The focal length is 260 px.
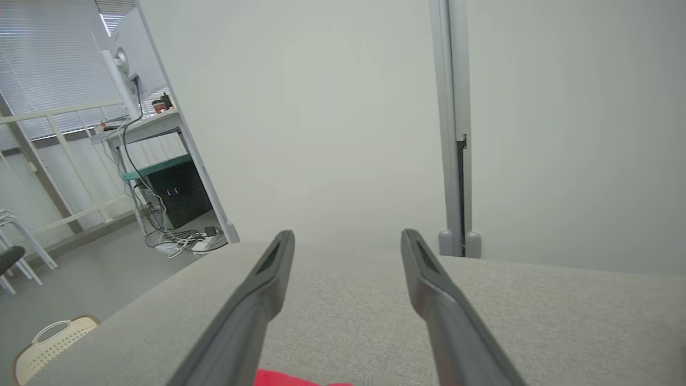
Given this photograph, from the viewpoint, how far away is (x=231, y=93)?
2.888 ft

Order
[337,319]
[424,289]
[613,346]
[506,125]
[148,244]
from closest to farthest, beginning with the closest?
[424,289]
[613,346]
[337,319]
[506,125]
[148,244]

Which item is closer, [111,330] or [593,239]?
[111,330]

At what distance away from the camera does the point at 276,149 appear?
0.907m

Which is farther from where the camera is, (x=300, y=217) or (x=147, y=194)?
(x=147, y=194)

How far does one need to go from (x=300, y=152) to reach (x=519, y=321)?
2.379ft

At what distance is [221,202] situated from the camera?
1.169 m

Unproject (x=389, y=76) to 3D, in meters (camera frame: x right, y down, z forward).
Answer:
(0.115, -0.282, 0.652)

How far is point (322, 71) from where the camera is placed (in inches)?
28.20

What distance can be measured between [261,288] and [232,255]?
2.045 feet

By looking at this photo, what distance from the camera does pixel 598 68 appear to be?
463 mm

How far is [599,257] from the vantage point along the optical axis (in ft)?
1.926

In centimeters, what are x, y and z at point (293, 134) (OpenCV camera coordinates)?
(-15.6, -18.0, 85.1)

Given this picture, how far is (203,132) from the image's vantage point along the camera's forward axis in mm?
1020

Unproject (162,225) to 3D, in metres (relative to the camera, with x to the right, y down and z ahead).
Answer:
(-1.261, 0.243, 1.829)

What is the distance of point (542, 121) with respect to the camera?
0.543 meters

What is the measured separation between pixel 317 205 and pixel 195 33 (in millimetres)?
682

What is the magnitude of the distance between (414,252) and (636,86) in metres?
0.649

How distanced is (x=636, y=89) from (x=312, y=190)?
809 millimetres

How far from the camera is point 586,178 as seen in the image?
541mm

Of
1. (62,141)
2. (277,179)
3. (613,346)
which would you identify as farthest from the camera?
(62,141)

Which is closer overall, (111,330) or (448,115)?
(111,330)

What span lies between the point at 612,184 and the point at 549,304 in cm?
41.1
